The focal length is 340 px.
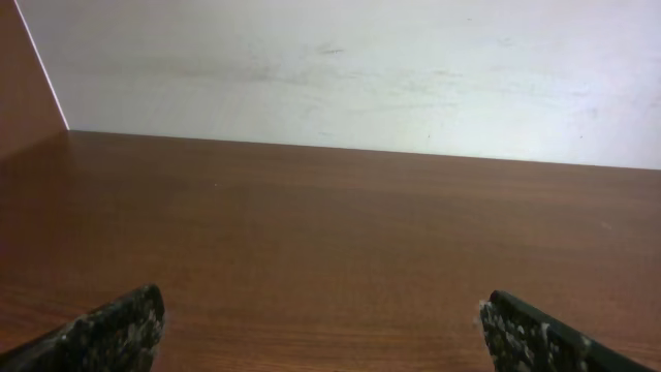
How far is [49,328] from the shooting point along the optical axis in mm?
278

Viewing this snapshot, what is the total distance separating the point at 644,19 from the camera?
0.496 meters

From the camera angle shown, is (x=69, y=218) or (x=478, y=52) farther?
(x=478, y=52)

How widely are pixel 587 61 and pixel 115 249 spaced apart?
71.8 centimetres

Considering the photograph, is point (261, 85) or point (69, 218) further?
point (261, 85)

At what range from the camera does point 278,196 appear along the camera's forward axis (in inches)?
18.69

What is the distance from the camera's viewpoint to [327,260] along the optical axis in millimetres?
365

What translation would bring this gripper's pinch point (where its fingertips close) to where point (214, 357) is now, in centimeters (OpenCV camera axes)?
(-9.1, 10.0, 16.7)

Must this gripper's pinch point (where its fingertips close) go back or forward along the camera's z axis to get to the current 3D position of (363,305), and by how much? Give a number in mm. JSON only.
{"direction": "forward", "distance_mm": 217}

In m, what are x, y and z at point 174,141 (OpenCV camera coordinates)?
(-0.299, -0.087, 0.635)

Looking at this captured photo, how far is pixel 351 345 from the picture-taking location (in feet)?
0.905

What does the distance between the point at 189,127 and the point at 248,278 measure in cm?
40.9

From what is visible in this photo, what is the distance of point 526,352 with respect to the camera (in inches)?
3.12

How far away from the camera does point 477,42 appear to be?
0.529 m

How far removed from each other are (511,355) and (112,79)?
0.721m

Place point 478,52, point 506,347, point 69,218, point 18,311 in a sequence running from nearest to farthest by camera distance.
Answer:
point 506,347, point 18,311, point 69,218, point 478,52

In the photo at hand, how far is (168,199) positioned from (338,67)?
33.7 centimetres

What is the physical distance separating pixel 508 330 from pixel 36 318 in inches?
14.46

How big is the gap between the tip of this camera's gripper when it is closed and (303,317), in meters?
0.221

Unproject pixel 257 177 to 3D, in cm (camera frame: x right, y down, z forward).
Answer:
(-11.4, -1.5, 52.1)

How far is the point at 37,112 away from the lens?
0.592m

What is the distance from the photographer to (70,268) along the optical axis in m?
0.339

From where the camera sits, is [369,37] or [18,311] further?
[369,37]

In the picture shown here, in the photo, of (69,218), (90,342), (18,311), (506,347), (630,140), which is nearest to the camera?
(90,342)

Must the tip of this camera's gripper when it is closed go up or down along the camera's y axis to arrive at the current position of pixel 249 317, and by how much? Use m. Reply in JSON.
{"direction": "down", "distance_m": 0.082}

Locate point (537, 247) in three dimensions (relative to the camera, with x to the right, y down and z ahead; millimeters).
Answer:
(246, 73, 397)

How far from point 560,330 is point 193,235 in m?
0.386
